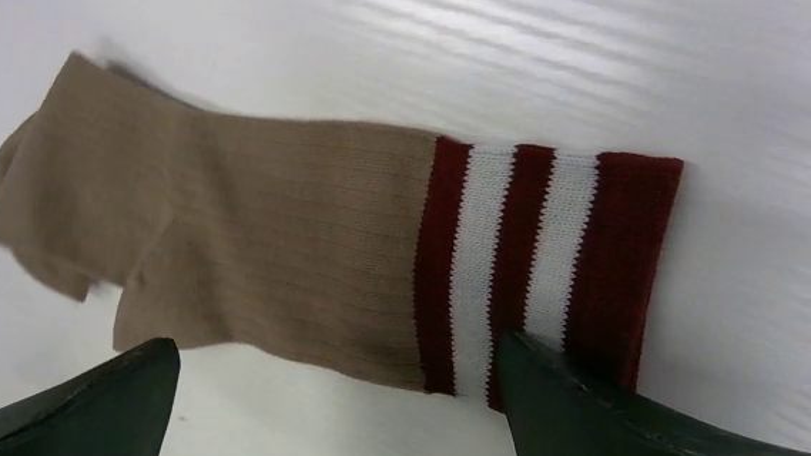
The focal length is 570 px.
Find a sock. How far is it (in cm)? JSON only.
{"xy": [372, 252], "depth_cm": 16.1}
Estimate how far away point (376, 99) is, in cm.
14.9
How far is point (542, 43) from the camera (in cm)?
12.6
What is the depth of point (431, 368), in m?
0.162
